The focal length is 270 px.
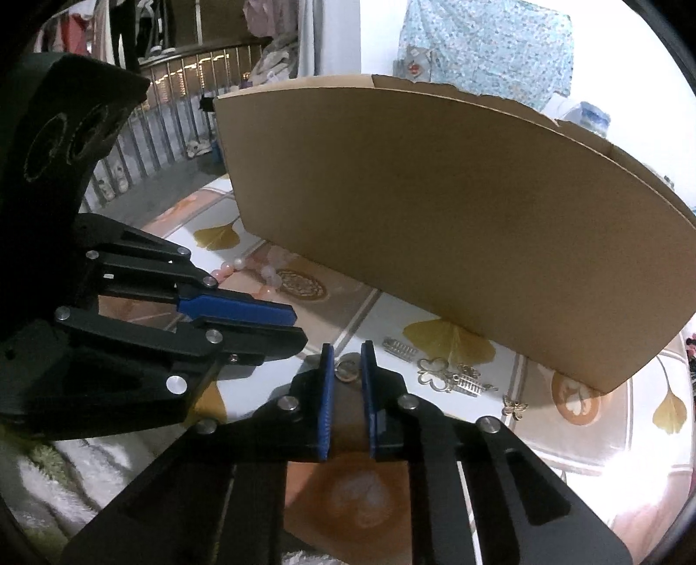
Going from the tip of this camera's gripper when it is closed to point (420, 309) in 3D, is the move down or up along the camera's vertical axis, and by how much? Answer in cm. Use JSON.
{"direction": "up", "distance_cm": 2.3}

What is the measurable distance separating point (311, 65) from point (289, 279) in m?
1.931

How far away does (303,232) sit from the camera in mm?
169

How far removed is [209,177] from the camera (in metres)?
1.525

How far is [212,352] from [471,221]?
113 millimetres

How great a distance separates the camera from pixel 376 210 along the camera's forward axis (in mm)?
123

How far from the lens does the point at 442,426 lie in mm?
66

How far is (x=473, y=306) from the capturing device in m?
0.128

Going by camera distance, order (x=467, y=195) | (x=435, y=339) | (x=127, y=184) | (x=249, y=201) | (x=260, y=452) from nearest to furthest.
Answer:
(x=260, y=452), (x=467, y=195), (x=435, y=339), (x=249, y=201), (x=127, y=184)

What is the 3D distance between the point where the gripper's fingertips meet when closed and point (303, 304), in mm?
47

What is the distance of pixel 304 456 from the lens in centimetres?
7.0

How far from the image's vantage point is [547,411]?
10.2 centimetres

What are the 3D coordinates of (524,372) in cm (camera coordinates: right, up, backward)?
(10.0, -4.7, -12.0)

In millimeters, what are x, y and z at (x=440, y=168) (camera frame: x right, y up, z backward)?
(36, 45, -90)

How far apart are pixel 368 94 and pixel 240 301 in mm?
107

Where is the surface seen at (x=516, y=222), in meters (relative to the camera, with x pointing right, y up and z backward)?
(0.065, 0.025, -0.085)

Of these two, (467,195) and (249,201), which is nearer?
(467,195)

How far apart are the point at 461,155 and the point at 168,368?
0.126 meters

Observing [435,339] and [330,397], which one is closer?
[330,397]

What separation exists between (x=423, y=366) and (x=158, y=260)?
14.9 cm

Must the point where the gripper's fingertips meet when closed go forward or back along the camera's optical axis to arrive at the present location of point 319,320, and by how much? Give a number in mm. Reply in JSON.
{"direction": "forward", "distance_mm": 22}

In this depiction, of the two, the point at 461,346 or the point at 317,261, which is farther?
the point at 317,261

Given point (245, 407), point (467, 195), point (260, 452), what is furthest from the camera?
point (245, 407)

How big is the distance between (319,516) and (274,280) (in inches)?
5.45

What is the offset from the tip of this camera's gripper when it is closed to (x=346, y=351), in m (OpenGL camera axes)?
(-0.001, 0.003, -0.007)

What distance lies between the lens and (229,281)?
0.173m

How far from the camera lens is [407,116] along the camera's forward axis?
81 mm
